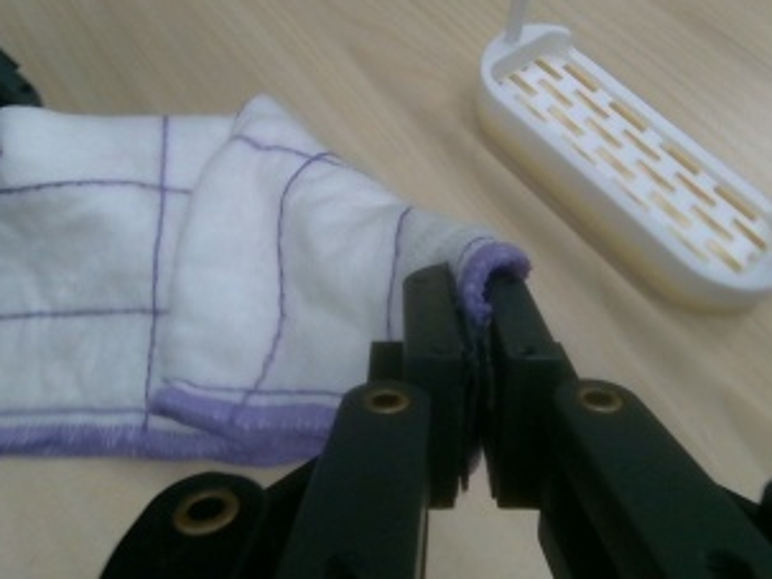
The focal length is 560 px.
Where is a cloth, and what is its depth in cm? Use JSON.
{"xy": [184, 253], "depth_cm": 18.1}
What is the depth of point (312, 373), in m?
0.164
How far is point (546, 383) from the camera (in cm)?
7.6
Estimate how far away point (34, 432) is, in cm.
19.0
